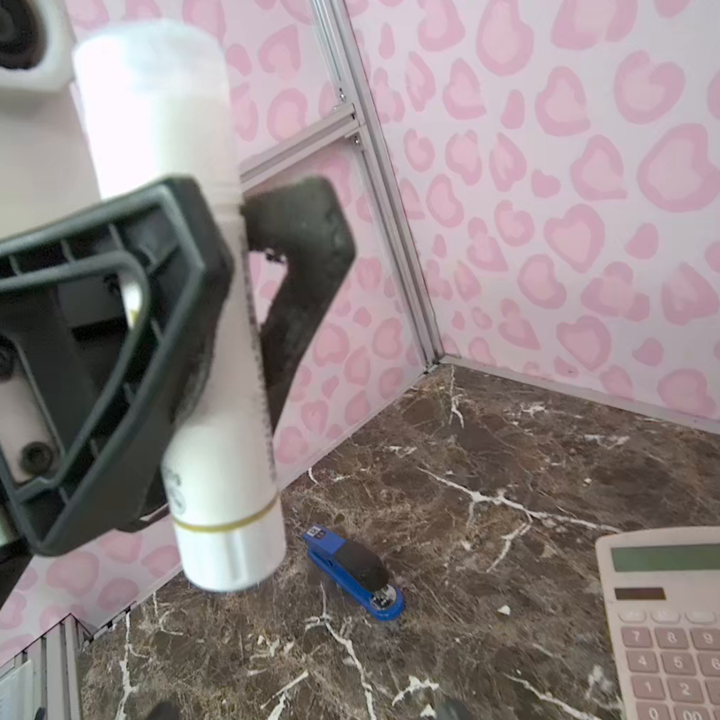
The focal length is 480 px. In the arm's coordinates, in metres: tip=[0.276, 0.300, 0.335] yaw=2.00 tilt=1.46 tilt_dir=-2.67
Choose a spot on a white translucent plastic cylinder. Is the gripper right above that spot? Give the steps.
White translucent plastic cylinder: at (153, 67)
Where the gripper would land: below the picture
Offset right in the picture ≈ 0.018 m
Offset up in the picture ≈ 0.040 m
Picture right, in the arm's axes = (cos(yaw), sin(yaw)) = (cos(2.00), sin(2.00)) = (-0.416, 0.909)
Picture up, in the arm's axes = (-sin(yaw), cos(yaw)) = (-0.909, -0.416)
Move = offset right × picture right + offset up × picture up = 0.018 × (-0.416, 0.909) + 0.040 × (-0.909, -0.416) = (-0.044, 0.000) m
Target = tip + move = (0.276, 0.300) + (-0.044, 0.000) = (0.232, 0.300) m
Length of the move = √((-0.044)² + 0.000²) = 0.044 m
Lined up (within 0.02 m)? 0.044 ≥ 0.02, so no
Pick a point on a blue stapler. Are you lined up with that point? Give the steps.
Blue stapler: at (352, 565)
Where the gripper would land: below the picture
Offset right in the picture ≈ -0.070 m
Offset up in the picture ≈ 0.279 m
Picture right, in the arm's axes = (cos(yaw), sin(yaw)) = (cos(2.00), sin(2.00)) = (-0.416, 0.909)
Picture up, in the arm's axes = (-sin(yaw), cos(yaw)) = (-0.909, -0.416)
Move = offset right × picture right + offset up × picture up = -0.070 × (-0.416, 0.909) + 0.279 × (-0.909, -0.416) = (-0.224, -0.180) m
Target = tip + move = (0.276, 0.300) + (-0.224, -0.180) = (0.052, 0.120) m
Length of the move = √((-0.224)² + (-0.180)²) = 0.287 m
Lined up (within 0.02 m)? 0.287 ≥ 0.02, so no
